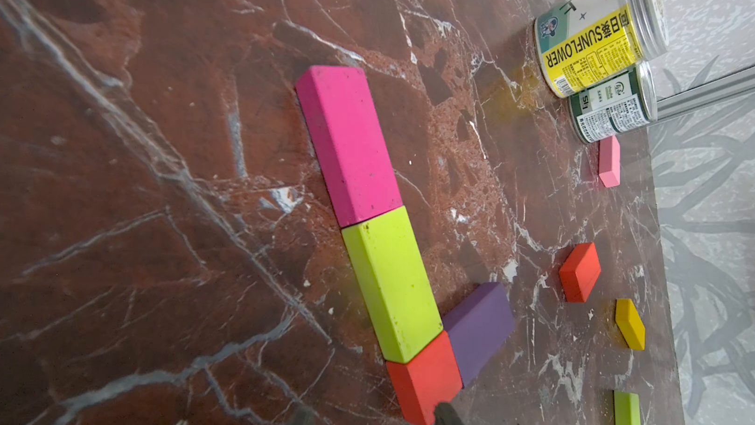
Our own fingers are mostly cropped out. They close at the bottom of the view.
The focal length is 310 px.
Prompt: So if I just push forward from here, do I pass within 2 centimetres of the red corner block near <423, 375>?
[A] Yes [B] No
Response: B

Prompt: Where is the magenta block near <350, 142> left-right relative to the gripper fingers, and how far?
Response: left 1.0 centimetres

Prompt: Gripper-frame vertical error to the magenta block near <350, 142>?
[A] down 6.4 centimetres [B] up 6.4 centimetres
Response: B

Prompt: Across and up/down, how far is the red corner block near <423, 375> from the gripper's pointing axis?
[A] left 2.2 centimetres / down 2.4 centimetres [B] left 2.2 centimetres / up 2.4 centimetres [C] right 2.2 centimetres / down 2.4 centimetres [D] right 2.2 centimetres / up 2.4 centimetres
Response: C

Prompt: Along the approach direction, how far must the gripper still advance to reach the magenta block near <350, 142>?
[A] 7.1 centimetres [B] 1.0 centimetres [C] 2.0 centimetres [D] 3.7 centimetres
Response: A

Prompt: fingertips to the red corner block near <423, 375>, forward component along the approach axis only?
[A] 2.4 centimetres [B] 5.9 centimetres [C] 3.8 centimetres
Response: C

